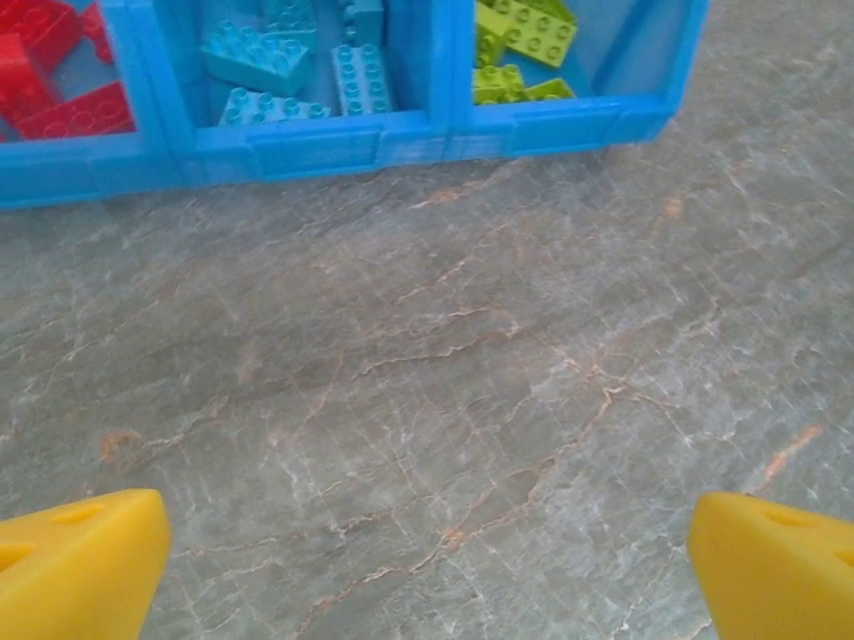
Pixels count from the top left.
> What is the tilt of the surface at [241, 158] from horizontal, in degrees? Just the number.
89
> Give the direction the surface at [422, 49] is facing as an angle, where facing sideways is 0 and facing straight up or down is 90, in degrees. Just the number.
2
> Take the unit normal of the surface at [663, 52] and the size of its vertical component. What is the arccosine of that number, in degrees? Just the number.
89
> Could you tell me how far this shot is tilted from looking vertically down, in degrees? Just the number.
23
